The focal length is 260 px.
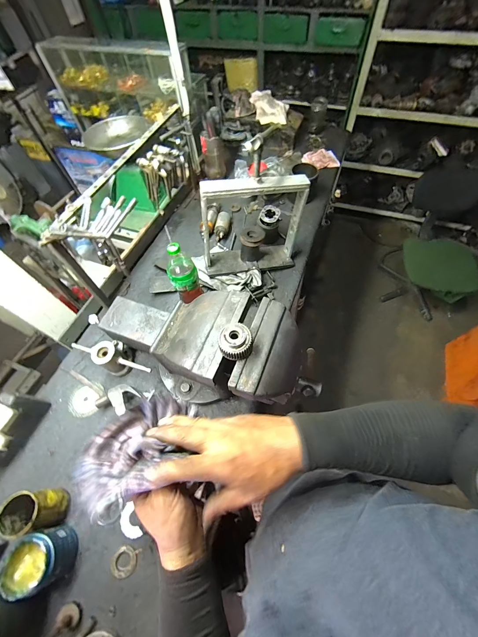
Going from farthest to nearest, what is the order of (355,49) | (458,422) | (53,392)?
1. (355,49)
2. (53,392)
3. (458,422)

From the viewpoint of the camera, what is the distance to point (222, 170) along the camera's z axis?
44.63 inches

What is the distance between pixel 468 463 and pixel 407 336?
1670 mm

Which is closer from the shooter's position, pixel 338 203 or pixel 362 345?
pixel 362 345

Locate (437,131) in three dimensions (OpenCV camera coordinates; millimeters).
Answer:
(1256, -1183, 1640)

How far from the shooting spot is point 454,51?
138.5cm

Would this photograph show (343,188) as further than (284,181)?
Yes

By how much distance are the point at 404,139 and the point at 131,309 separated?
213.8 centimetres

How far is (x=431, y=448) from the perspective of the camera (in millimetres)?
295

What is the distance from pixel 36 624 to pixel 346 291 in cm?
188.5

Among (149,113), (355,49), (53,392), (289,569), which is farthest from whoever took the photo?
(355,49)

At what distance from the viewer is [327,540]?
267mm

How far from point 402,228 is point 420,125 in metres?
0.660

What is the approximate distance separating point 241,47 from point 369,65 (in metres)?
0.826

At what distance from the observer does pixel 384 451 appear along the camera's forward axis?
11.90 inches

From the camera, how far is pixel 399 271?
6.109 feet

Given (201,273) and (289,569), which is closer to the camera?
(289,569)

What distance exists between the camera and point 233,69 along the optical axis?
1.846 meters

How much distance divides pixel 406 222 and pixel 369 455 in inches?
88.41

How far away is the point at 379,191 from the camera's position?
193.8 centimetres

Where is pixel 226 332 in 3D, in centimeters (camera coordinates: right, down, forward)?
(-2.1, 2.5, 45.6)

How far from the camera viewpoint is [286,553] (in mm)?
290

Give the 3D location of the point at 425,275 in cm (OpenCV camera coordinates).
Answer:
(113.3, -26.0, 157.0)
